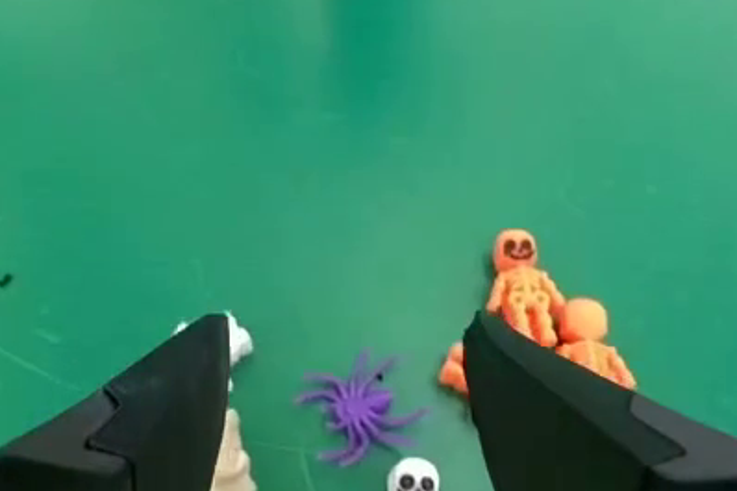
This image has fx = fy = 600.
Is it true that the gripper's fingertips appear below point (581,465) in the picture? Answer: No.
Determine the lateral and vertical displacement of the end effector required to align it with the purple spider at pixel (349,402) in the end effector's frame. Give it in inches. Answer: Right by 0.2in, then down by 1.9in.
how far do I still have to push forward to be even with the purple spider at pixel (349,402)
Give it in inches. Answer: 1.8in.
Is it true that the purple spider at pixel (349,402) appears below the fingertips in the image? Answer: Yes.
